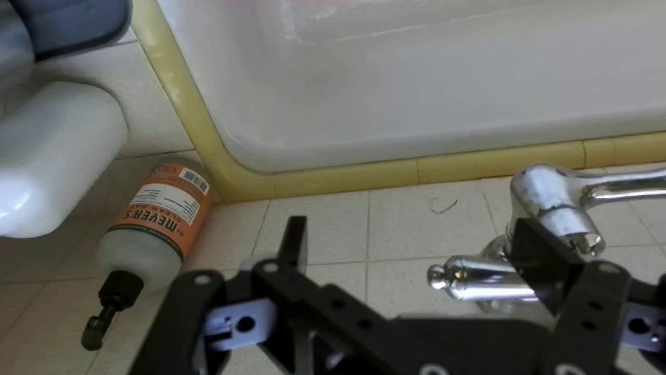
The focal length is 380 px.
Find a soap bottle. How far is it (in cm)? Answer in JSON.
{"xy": [146, 241], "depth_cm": 30.8}
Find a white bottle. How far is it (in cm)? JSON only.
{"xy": [63, 132], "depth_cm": 29.2}
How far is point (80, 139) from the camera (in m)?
0.30
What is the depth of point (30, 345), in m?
0.33
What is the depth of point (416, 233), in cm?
33.8
